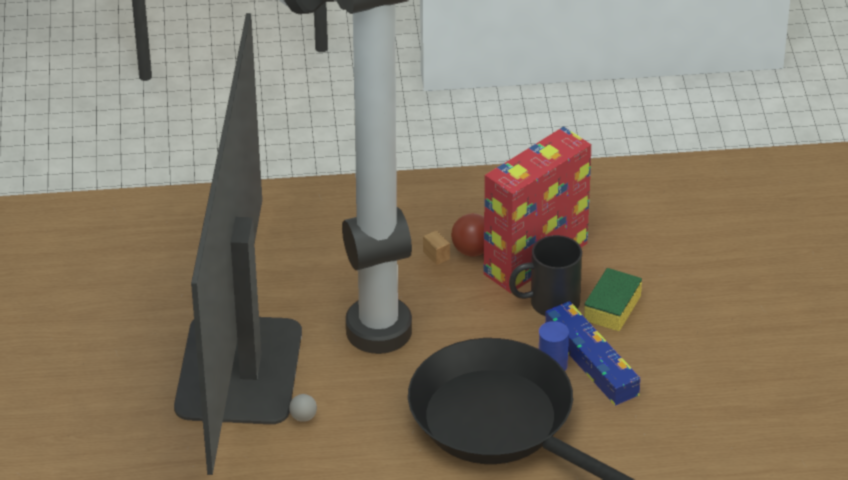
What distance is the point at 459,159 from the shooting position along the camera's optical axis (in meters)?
5.681

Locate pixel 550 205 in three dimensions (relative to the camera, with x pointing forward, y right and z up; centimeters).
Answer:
(422.6, 19.1, 5.2)

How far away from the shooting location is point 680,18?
5.776m

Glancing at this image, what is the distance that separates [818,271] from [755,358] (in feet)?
0.731

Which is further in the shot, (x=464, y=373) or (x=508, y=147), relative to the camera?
(x=508, y=147)

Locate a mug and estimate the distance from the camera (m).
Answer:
[552, 274], 4.173 m

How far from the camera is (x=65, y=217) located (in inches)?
173.68

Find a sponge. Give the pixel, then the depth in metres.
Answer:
[613,299], 4.207 metres

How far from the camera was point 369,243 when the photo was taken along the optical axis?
4043 mm

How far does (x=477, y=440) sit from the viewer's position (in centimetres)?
403.4

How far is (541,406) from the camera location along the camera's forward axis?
4085 mm

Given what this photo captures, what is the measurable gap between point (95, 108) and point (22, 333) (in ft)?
5.422

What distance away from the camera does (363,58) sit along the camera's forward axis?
3820 millimetres

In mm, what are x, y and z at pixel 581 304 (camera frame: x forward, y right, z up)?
(4253, 239, -98)

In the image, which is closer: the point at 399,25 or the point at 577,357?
the point at 577,357

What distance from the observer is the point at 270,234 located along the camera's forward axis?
4.378 metres

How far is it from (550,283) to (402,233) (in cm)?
26.7

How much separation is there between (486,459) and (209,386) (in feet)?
1.426

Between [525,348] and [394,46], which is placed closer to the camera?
[394,46]
